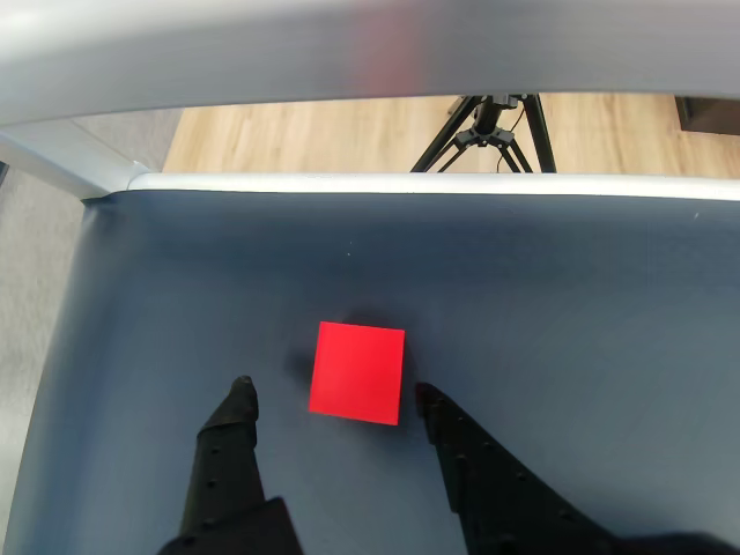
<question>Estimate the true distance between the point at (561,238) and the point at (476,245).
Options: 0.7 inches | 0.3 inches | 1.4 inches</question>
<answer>1.4 inches</answer>
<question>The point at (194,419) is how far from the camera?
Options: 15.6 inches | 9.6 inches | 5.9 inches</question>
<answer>5.9 inches</answer>
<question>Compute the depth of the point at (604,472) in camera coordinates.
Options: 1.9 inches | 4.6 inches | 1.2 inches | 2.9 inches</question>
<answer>4.6 inches</answer>
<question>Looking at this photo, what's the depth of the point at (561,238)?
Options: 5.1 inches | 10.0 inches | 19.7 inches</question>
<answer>5.1 inches</answer>
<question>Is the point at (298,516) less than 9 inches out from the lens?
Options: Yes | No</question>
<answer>Yes</answer>
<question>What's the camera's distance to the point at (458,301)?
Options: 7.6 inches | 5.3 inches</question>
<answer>5.3 inches</answer>
